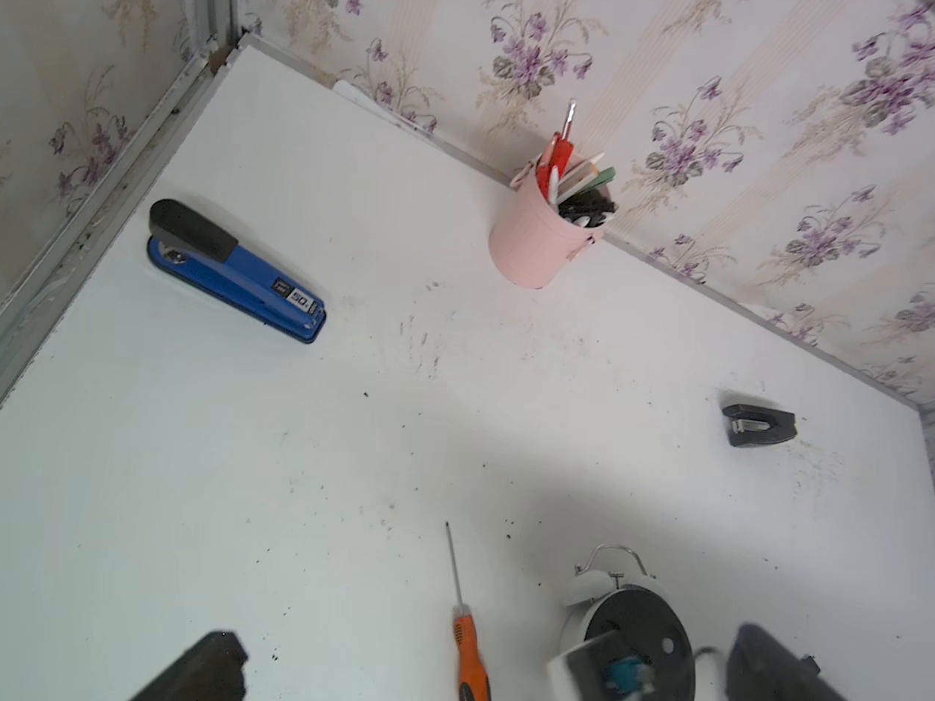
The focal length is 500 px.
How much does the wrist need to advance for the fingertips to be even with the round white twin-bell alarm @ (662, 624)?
9.4 inches
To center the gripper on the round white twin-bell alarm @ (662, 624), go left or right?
right
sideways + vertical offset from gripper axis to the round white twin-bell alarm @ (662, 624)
6.2 inches right; 12.0 inches down
